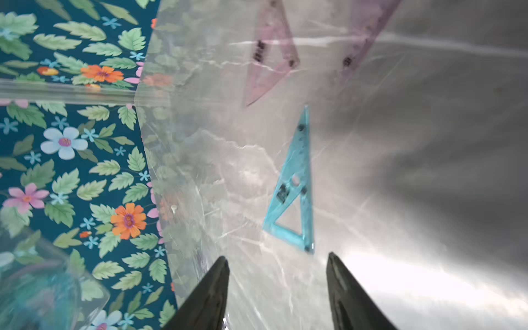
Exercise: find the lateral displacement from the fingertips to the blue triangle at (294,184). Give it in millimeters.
right: 19 millimeters
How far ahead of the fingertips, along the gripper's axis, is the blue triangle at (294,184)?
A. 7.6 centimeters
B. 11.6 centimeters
A. 7.6 centimeters
